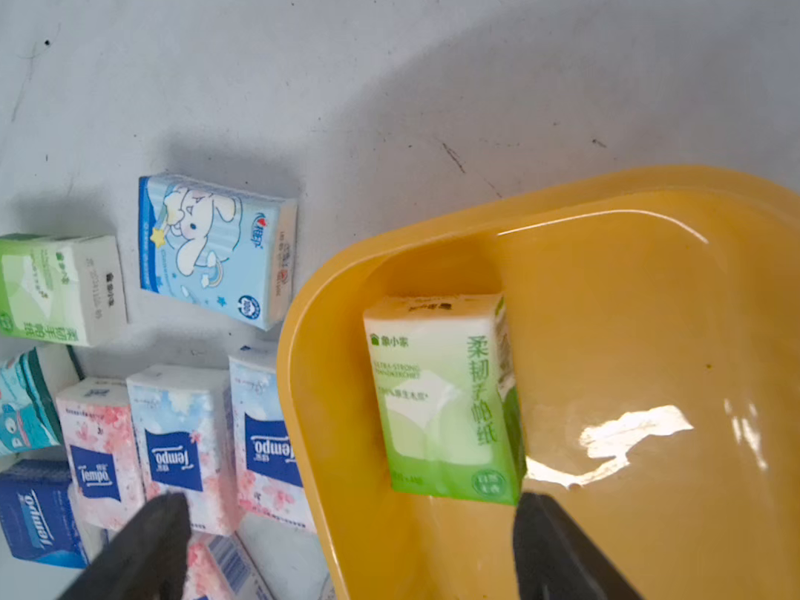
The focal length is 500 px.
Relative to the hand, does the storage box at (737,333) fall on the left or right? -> right
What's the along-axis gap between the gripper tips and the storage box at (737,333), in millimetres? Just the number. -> 79
